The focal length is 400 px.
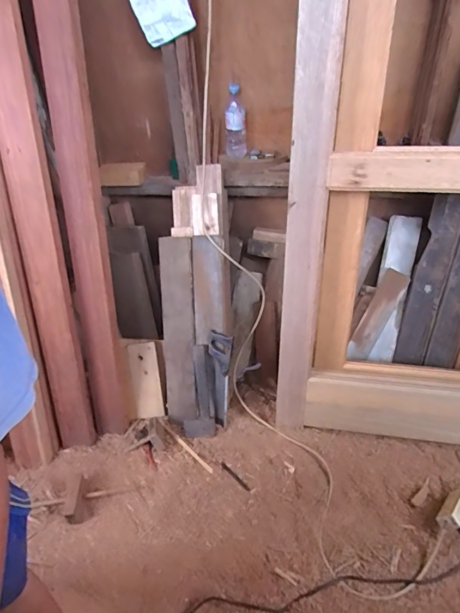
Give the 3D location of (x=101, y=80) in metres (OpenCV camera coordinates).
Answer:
(-0.455, -0.798, 1.417)

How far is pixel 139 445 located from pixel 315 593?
2.299 ft

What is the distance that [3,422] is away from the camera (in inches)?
15.27

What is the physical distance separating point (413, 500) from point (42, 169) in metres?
1.444

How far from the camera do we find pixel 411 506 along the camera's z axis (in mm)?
1151

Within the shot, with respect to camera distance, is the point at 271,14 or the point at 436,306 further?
the point at 436,306

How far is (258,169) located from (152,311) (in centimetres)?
68.1

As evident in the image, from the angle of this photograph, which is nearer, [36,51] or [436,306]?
[36,51]

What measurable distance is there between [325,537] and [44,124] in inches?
55.72

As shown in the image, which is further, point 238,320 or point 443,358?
point 238,320

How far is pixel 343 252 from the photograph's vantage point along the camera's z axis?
1.236 meters

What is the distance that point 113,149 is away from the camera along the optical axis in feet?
5.008

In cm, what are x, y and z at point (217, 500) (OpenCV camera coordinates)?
(-3.7, 58.4, 121.0)

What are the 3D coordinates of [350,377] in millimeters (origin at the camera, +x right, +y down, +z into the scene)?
(391, 229, 1305)

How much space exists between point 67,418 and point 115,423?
165 mm

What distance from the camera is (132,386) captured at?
58.68 inches

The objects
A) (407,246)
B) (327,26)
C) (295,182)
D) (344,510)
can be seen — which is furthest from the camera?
(407,246)

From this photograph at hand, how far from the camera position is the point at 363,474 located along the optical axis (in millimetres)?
1233

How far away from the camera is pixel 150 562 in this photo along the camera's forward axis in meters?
1.103

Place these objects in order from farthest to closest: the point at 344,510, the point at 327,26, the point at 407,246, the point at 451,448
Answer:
the point at 407,246
the point at 451,448
the point at 344,510
the point at 327,26

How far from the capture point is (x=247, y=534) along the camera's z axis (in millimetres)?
1126

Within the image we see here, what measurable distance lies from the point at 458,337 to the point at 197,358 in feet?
2.925

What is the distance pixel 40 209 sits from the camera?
1198 mm
